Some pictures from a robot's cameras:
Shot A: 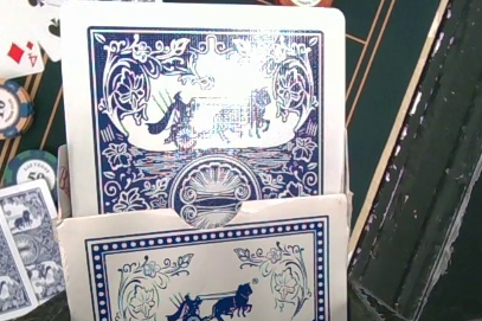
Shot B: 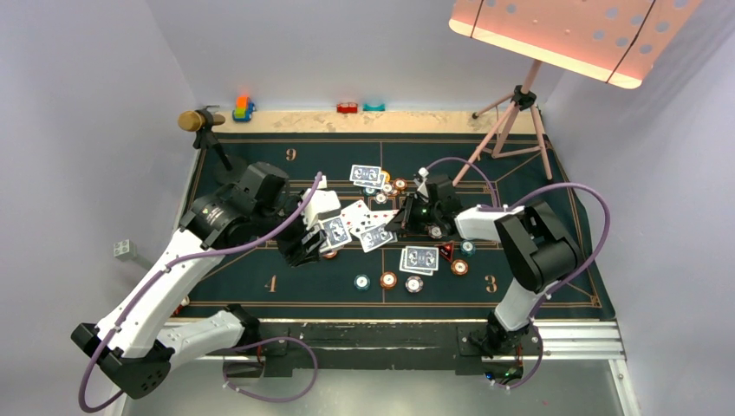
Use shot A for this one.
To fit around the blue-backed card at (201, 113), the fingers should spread 6 cm.
